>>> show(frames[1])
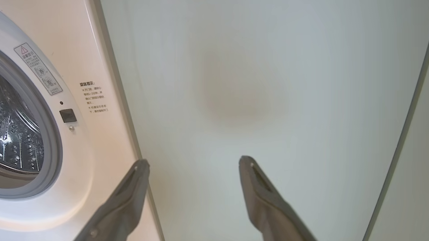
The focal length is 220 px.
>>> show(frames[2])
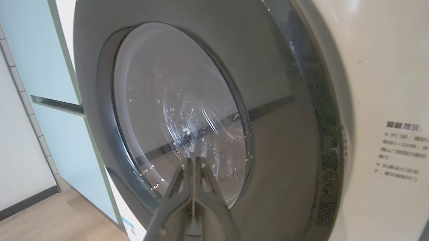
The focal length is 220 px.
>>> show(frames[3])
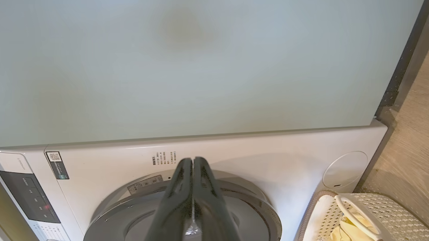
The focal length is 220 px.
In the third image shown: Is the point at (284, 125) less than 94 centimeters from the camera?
Yes.
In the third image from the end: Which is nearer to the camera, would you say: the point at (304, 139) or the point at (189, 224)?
point at (304, 139)
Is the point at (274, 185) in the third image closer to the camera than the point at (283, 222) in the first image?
No.
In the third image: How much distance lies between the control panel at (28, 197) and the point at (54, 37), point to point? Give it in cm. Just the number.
33.9
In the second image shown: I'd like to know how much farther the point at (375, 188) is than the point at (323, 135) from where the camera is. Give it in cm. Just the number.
2.4
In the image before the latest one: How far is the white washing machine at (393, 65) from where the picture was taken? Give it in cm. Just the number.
15.0
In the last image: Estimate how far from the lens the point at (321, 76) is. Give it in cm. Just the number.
39.2
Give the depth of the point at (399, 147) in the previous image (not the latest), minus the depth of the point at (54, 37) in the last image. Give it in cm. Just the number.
-11.6
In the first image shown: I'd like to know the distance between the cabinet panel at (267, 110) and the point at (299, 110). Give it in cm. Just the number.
4.5
